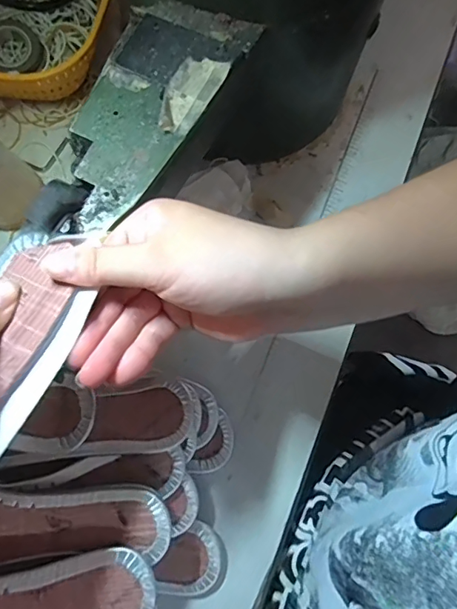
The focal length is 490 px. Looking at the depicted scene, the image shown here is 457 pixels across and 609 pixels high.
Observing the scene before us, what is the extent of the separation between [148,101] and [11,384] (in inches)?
7.02

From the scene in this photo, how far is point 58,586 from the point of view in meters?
0.338

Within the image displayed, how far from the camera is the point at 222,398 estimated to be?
440 millimetres

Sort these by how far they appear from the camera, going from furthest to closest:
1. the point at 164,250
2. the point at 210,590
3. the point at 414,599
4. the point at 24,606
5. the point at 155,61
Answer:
1. the point at 210,590
2. the point at 24,606
3. the point at 155,61
4. the point at 414,599
5. the point at 164,250

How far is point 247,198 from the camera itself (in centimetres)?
46.9

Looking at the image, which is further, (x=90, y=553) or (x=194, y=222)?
(x=90, y=553)

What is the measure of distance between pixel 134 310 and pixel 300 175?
278mm

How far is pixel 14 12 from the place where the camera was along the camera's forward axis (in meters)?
0.434

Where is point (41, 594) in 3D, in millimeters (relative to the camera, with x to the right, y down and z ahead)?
(-120, 183, 335)

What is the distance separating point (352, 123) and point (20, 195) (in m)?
0.336

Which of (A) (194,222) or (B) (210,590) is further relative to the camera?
(B) (210,590)

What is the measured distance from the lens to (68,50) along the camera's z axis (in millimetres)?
444

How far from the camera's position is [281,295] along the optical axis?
242 millimetres

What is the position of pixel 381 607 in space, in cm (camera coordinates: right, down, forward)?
(7.6, 15.0, 27.4)

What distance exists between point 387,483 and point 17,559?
0.251m

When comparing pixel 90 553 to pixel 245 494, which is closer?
pixel 90 553

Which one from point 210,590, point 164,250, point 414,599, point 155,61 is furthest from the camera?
point 210,590

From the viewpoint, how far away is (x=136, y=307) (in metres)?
0.271

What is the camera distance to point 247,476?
1.416 feet

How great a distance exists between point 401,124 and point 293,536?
0.401 meters

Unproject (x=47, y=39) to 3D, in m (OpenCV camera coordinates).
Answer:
(-0.176, -0.257, 0.441)

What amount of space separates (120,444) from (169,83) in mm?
254

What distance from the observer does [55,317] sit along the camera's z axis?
250mm
